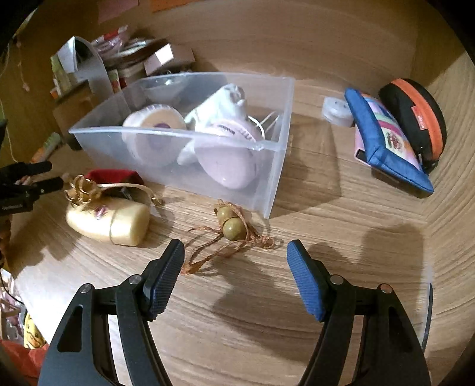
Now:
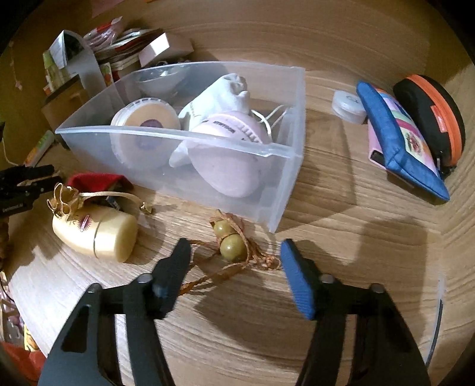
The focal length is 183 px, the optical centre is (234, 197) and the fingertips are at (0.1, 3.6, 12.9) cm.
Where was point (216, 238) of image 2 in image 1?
[219, 223]
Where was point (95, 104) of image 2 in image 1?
[104, 109]
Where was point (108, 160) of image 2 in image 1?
[121, 158]
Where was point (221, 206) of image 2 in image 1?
[223, 196]
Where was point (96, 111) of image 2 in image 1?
[105, 115]
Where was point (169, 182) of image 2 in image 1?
[177, 178]
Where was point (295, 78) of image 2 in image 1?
[286, 87]
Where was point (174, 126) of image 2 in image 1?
[181, 128]
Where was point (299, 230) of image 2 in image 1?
[290, 217]
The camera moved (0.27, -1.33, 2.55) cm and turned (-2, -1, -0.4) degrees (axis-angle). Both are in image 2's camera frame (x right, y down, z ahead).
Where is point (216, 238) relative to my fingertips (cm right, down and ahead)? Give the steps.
Match in image 1: (219, 223)
Lens distortion: small
Corrected for the turn = (219, 223) rotated by (2, 1, 0.4) degrees = (222, 216)
Shift in y = 216 - 238 = -22 px
Pixels from centre = 216 - 197 = 19 px
Depth = (focal length * move down - pixels from centre * move ahead) / shift = (183 * (-1.33) - 19 * 2.55) / (-22) = (-243.39 - 48.45) / (-22) = -291.84 / (-22) = 13.3 cm
Right of the camera = (x - centre x) * depth / focal length = (216 - 234) * 13.3 / 183 = -1.3 cm
Down from the camera = (y - centre y) * depth / focal length = (238 - 197) * 13.3 / 183 = 3.0 cm
Offset = (right, down, depth) - fingertips = (-1.3, 3.0, 13.3) - (0.1, 3.6, 12.9) = (-1.4, -0.6, 0.4) cm
Between the fingers? yes
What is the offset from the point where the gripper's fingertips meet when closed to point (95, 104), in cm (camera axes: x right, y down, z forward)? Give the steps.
Match in image 1: (104, 109)
Lens distortion: too large to triangulate
Depth by eye ≈ 17.2 cm
Right of the camera ≈ -19.1 cm
Down from the camera ≈ -12.7 cm
Offset = (right, down, depth) - fingertips = (-19.1, -12.7, 17.2) - (0.1, 3.6, 12.9) = (-19.2, -16.3, 4.3) cm
Between the fingers? no
